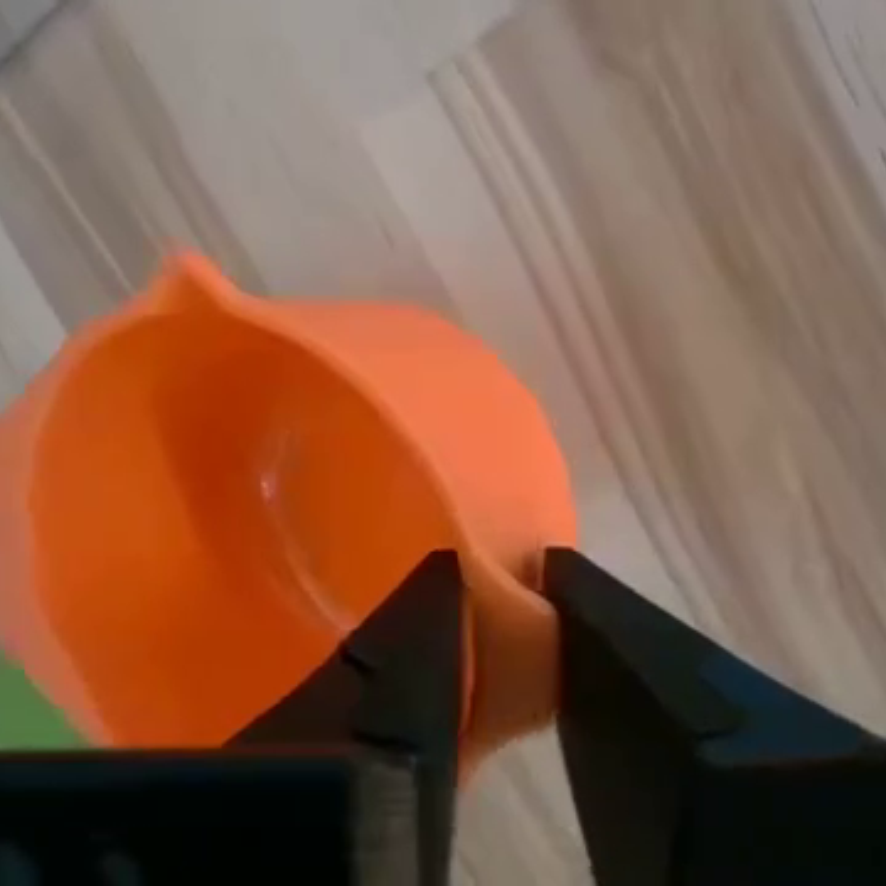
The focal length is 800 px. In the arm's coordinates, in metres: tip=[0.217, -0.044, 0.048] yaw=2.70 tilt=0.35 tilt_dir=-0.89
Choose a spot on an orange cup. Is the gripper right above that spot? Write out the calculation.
Orange cup: at (252, 446)
Where the gripper would land: (512, 580)
Offset right in the picture ≈ -0.062 m
Offset up in the picture ≈ 0.007 m
Picture right, in the arm's axes = (cos(yaw), sin(yaw)) = (cos(2.70), sin(2.70)) = (-0.904, 0.427)
Picture up, in the arm's axes = (-sin(yaw), cos(yaw)) = (-0.427, -0.904)
Move = offset right · picture right + offset up · picture up = -0.062 · (-0.904, 0.427) + 0.007 · (-0.427, -0.904) = (0.053, -0.033) m
Goal = tip + move = (0.217, -0.044) + (0.053, -0.033) = (0.270, -0.077) m
Length of the move = √(0.053² + (-0.033)²) = 0.062 m
Lined up (within 0.02 m)? 0.062 ≥ 0.02, so no
